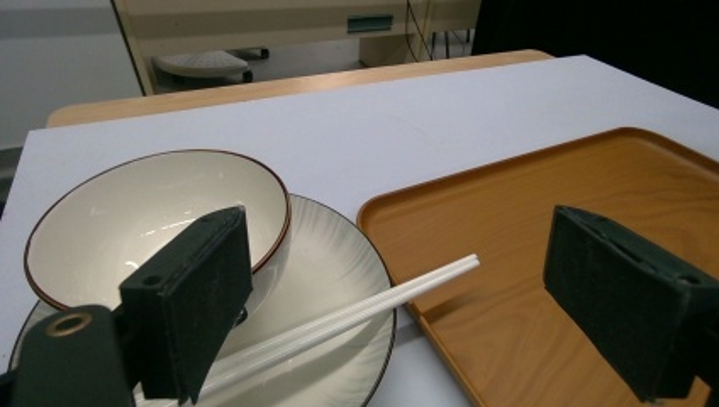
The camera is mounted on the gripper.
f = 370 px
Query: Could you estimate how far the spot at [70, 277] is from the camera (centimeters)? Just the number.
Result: 16.5
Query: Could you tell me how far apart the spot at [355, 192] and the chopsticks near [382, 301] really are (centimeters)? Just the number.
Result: 13.3
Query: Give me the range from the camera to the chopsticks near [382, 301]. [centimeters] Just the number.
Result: 19.2
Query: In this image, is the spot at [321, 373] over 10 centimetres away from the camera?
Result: Yes.
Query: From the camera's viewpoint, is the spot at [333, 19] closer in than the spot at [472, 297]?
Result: No.
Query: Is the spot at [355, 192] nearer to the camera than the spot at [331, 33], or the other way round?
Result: spot at [355, 192]
